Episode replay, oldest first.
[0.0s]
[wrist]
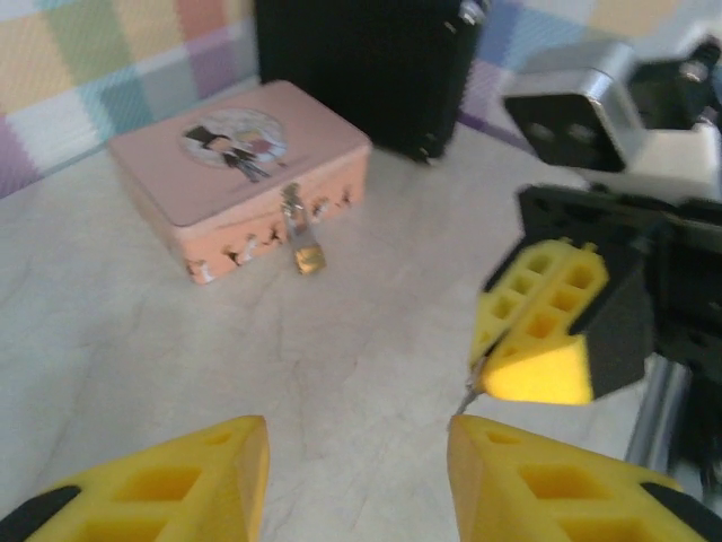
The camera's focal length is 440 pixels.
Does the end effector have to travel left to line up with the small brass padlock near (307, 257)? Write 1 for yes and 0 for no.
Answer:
1
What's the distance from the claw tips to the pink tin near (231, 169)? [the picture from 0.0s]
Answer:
414 millimetres
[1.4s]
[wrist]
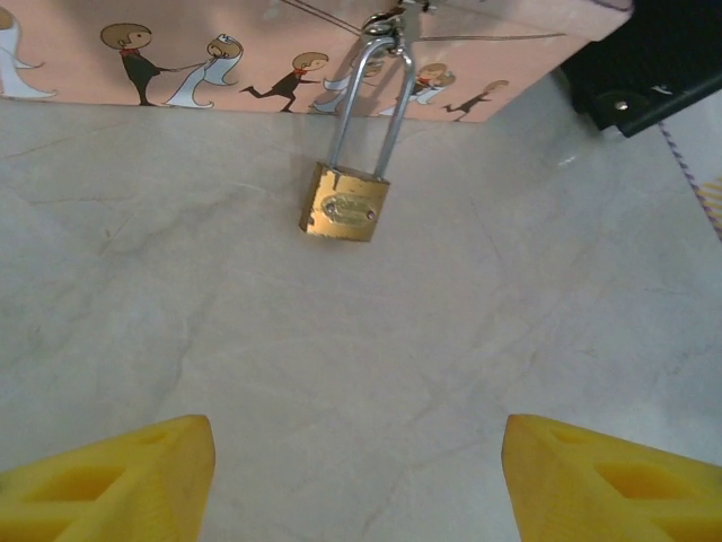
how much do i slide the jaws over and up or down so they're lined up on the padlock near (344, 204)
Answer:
4 millimetres to the left / 23 millimetres up
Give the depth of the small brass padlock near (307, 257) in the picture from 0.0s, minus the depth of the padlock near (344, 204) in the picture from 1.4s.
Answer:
312 millimetres
